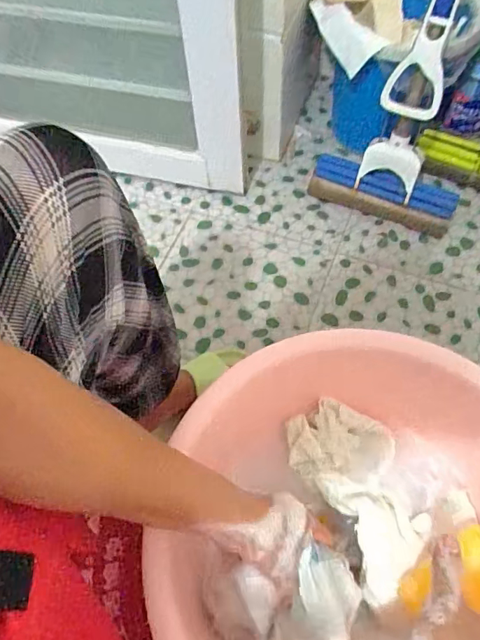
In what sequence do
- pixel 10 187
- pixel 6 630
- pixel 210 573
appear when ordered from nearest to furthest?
pixel 6 630 → pixel 10 187 → pixel 210 573

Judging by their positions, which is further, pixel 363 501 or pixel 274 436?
pixel 274 436

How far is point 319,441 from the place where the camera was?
571 mm

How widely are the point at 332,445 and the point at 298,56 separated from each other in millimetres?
929

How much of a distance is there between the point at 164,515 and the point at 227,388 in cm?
17.1

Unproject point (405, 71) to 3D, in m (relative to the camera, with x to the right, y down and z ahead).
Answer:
(0.257, -0.387, 0.782)

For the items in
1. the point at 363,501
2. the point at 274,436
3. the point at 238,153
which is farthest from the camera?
the point at 238,153

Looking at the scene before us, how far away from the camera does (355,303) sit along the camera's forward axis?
90.1 cm

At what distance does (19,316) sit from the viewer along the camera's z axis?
0.363m

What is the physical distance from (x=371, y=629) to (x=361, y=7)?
0.943 meters

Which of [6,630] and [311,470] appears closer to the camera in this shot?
[6,630]

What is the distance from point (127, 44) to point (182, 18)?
124 millimetres

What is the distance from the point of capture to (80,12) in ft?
2.607

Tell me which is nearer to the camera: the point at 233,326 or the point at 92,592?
the point at 92,592

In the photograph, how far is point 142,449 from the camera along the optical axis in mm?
352

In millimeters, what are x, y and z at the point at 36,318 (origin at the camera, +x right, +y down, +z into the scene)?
(-149, -1, 369)

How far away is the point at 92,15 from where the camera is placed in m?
0.790

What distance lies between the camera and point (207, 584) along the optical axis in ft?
1.444

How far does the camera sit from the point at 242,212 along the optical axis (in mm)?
1011

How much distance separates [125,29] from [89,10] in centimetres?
6.1

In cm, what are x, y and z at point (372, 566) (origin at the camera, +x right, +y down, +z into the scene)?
(13.3, 24.7, 50.4)

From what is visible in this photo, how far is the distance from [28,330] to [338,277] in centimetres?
65.6

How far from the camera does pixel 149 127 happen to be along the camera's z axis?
0.963 metres
